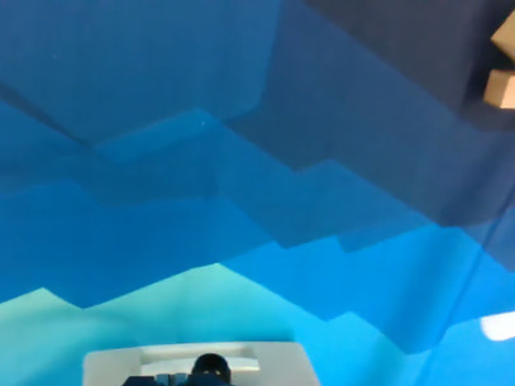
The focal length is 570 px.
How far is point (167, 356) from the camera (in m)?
0.435
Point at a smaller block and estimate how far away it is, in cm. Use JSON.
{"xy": [511, 84], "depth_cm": 34.4}
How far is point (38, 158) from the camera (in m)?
0.362
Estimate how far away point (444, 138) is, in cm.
37.7
